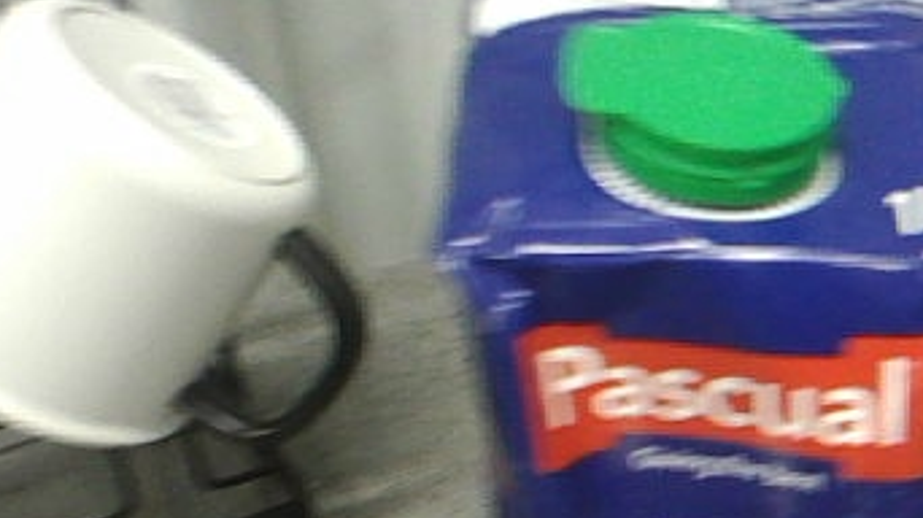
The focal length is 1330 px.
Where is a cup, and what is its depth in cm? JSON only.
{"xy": [106, 187], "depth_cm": 32.2}
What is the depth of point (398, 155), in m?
0.57
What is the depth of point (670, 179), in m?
0.16
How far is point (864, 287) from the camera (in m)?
0.16
